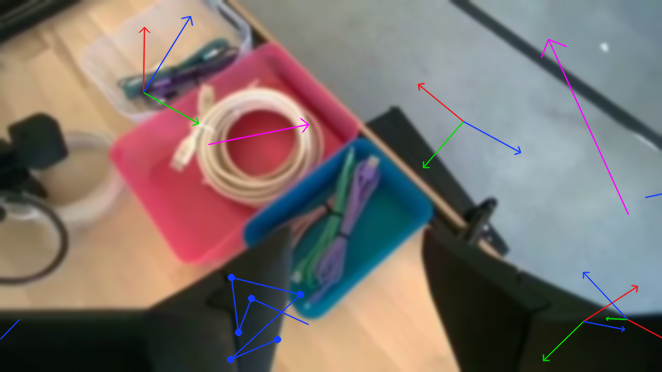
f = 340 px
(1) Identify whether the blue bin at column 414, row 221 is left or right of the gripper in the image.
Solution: Right
